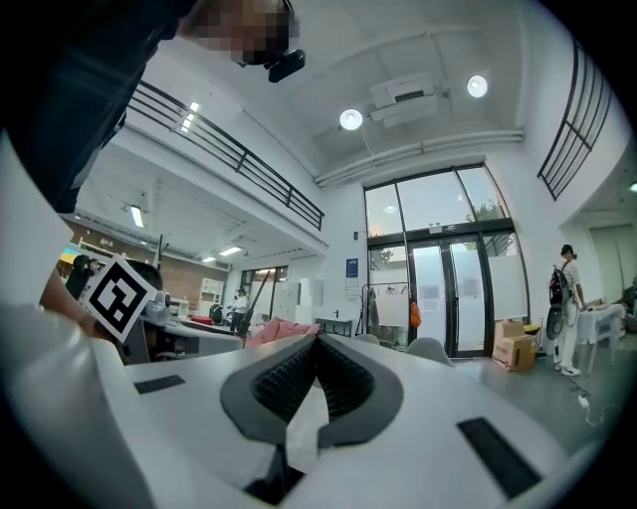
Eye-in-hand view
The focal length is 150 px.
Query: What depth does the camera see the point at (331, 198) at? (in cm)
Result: 426.4 centimeters
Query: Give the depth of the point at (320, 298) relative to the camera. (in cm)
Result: 358.9 centimeters
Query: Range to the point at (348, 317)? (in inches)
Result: 124.3 inches
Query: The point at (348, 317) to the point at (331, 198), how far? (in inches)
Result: 129.8 inches
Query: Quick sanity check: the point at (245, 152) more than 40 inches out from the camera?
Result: Yes
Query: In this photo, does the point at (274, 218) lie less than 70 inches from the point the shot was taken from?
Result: No
